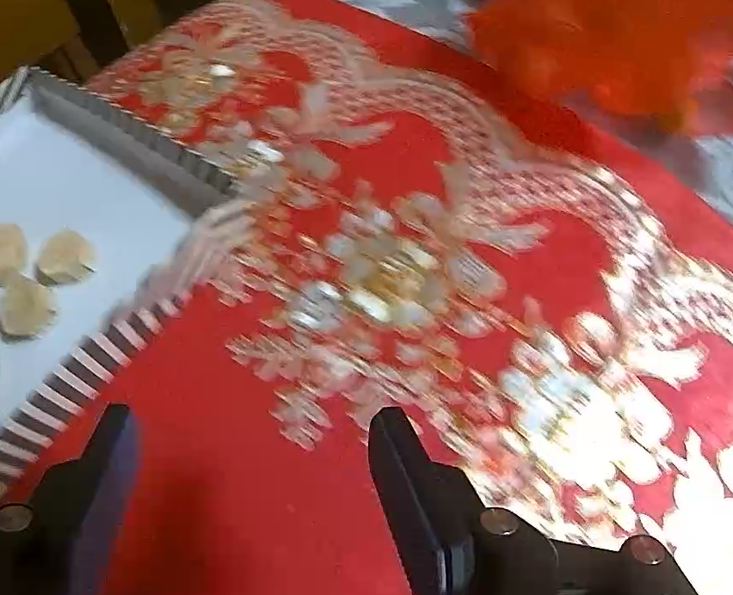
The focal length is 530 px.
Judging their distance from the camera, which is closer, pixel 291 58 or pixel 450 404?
pixel 450 404

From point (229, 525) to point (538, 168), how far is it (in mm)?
240

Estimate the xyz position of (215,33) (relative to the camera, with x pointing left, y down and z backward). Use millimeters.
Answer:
(107, -200, -352)

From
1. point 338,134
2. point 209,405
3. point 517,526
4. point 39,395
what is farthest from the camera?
point 338,134

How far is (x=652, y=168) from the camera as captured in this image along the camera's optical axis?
286 mm

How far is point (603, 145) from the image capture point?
293 millimetres

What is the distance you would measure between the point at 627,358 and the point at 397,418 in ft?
0.55

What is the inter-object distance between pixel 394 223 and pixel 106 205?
163mm

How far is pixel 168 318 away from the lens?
23.9cm

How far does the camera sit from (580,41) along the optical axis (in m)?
0.27

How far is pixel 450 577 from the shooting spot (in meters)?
0.07

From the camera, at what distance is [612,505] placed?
0.660 ft

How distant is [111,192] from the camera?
27.8 centimetres

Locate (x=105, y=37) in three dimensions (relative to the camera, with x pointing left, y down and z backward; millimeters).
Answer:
(420, -443, -729)

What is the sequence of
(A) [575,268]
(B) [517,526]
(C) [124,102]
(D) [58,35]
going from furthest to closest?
(D) [58,35]
(C) [124,102]
(A) [575,268]
(B) [517,526]

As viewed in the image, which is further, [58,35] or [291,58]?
[58,35]

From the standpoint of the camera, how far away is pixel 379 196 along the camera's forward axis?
276 millimetres

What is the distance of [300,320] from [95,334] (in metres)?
0.09

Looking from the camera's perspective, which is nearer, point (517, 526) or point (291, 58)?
point (517, 526)

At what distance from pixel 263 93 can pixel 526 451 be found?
260 millimetres

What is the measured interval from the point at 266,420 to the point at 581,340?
0.15 metres

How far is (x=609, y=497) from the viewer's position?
0.20 metres

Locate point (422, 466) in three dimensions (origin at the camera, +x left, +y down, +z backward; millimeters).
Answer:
(-12, 33, -100)
